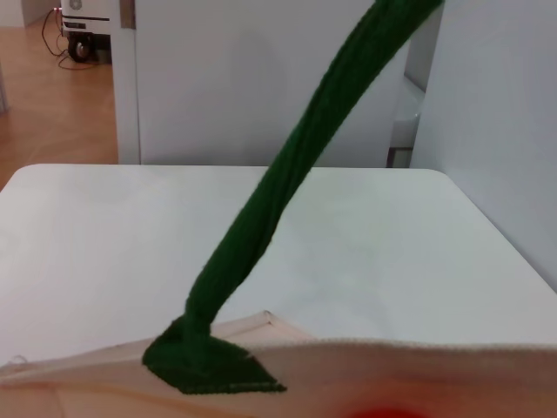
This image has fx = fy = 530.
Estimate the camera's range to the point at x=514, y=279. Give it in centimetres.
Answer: From the viewpoint of this photo, the point at x=514, y=279 is 54 centimetres away.
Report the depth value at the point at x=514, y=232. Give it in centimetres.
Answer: The distance from the camera to the point at x=514, y=232 is 60 centimetres.
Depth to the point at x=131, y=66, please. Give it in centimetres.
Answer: The point at x=131, y=66 lies at roughly 68 centimetres from the camera.
